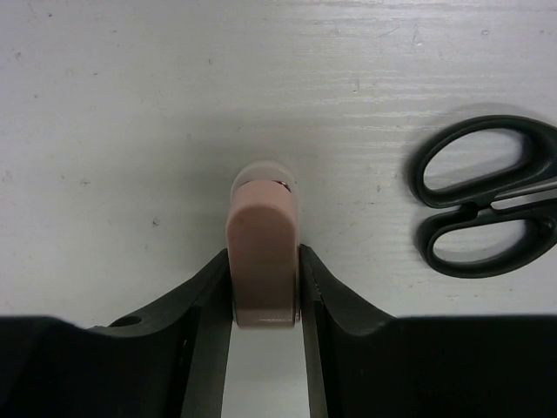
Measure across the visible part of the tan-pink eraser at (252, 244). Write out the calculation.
Physical span: about 2.4 cm
Opposite edges: (226, 244), (298, 244)
Span in the image = 298 - 226 = 72 px
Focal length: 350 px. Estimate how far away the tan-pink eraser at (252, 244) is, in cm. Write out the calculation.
Depth = focal length * physical span / span in the image = 350 * 2.4 / 72 = 11.7 cm
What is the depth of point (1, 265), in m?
0.171
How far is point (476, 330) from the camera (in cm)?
3.3
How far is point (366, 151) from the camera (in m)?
0.133
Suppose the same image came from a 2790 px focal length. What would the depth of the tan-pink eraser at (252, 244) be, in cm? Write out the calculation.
Depth = focal length * physical span / span in the image = 2790 * 2.4 / 72 = 93.0 cm
